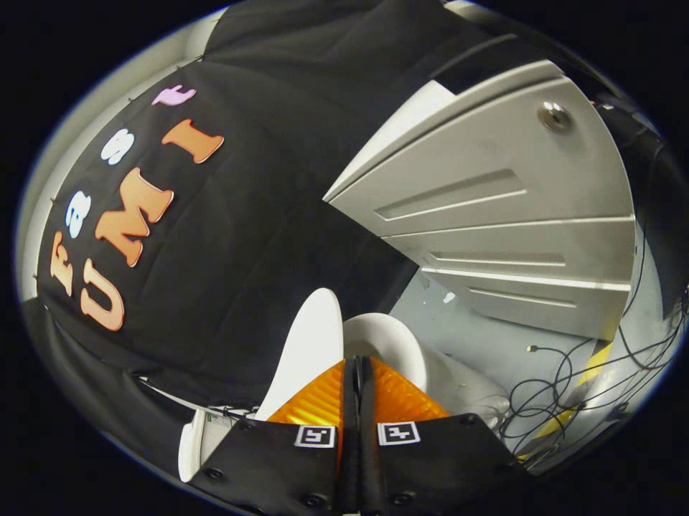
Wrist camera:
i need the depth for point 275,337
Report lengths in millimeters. 1160 millimeters.
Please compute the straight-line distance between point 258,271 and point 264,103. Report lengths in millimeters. 1055 millimeters.
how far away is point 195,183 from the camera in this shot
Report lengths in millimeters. 880 millimeters.
